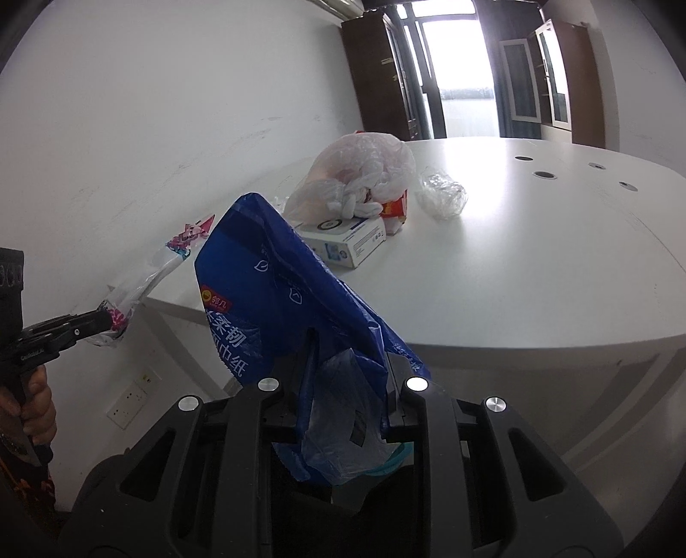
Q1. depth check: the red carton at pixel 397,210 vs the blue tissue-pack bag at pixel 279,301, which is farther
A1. red carton

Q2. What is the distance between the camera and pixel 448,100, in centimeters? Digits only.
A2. 269.3

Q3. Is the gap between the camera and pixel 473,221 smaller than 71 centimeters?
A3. yes

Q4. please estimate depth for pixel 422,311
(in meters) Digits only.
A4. 0.219

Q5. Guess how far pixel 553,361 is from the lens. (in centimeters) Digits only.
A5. 14.6

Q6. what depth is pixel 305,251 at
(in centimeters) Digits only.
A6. 10.8

